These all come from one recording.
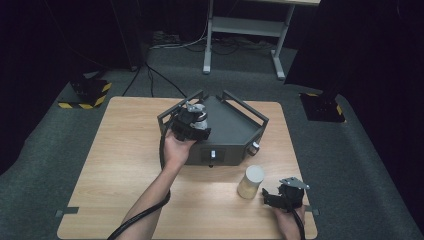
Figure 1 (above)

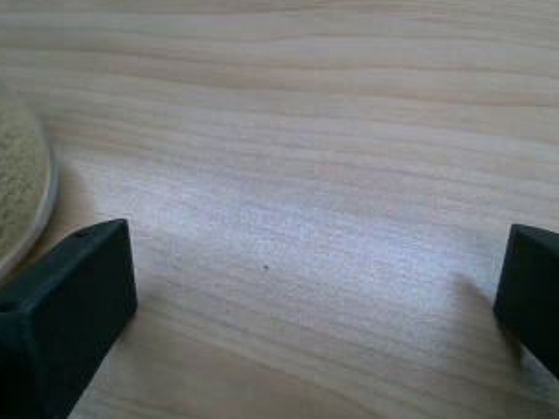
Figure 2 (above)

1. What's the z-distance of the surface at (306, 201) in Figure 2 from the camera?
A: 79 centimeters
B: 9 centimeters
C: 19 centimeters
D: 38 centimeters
B
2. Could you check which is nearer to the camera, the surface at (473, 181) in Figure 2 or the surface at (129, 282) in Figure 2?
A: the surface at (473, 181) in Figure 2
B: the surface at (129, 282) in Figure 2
B
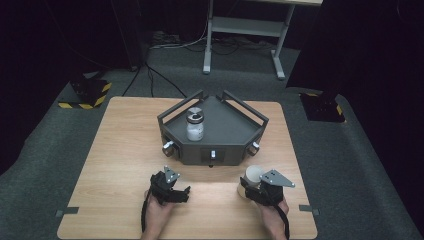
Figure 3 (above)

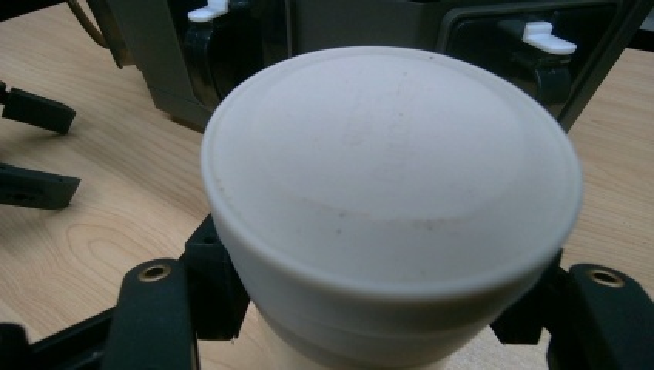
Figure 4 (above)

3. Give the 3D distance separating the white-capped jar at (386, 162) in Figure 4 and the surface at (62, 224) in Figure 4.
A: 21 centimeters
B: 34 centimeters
A
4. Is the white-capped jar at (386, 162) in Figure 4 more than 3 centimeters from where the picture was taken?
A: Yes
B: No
A
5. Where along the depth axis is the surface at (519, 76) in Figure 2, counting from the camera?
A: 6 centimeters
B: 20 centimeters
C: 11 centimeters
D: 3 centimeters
C
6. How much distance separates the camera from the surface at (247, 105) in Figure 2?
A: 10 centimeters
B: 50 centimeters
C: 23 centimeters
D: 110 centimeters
A
